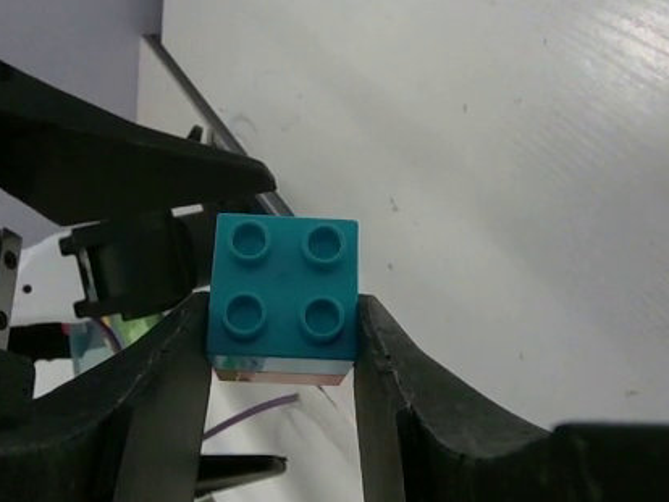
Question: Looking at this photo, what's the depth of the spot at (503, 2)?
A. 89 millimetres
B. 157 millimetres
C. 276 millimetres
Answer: C

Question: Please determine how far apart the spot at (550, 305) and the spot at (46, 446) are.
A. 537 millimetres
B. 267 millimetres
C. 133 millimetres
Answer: B

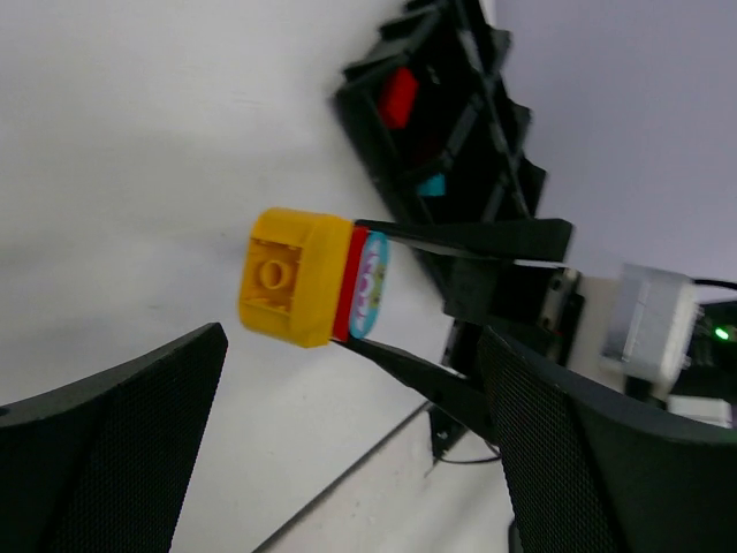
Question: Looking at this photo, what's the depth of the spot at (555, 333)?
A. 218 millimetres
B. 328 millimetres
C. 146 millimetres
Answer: A

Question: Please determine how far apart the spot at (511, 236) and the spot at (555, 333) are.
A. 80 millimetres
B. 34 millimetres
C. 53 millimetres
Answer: C

